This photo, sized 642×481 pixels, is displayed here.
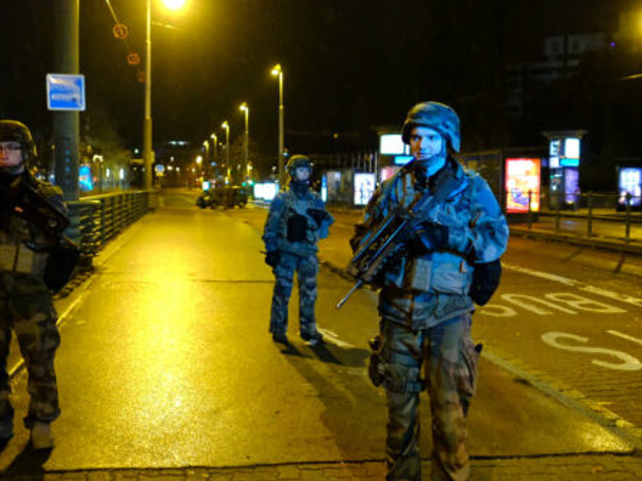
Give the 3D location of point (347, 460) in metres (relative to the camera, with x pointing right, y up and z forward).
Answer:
(0.15, -1.27, 4.49)

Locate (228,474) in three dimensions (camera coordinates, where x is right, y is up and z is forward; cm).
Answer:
(-50, -128, 424)

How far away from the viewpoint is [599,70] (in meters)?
70.6

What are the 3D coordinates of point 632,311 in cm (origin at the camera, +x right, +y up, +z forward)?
(394, -90, 985)

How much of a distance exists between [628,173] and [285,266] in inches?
1152

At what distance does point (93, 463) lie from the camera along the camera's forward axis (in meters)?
4.37

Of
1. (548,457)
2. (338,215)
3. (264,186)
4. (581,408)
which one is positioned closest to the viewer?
(548,457)

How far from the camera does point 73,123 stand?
421 inches

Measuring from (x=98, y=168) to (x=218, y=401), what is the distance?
60.7 meters

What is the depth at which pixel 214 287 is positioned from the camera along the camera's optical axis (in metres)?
11.5

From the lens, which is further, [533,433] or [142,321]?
[142,321]

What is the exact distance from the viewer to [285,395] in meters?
5.79

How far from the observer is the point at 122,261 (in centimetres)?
1461

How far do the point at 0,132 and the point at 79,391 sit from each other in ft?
7.36

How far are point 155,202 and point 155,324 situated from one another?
3699 cm

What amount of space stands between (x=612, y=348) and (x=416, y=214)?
4.89 metres

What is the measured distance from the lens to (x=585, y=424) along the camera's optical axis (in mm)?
5185

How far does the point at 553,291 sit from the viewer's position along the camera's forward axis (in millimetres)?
11628

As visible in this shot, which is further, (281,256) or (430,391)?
(281,256)

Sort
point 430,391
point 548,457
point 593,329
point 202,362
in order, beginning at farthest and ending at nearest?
point 593,329
point 202,362
point 548,457
point 430,391

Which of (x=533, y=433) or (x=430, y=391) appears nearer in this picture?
(x=430, y=391)

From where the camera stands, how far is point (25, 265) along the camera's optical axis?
4.37 m

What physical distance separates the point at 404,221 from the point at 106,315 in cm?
616
